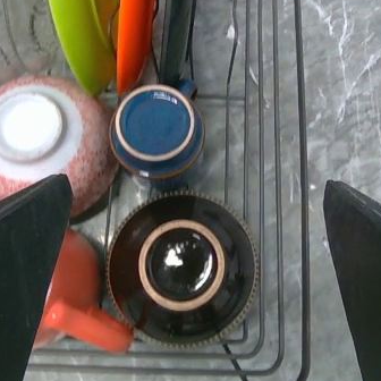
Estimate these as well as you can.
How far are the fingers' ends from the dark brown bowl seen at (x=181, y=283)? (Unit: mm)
140
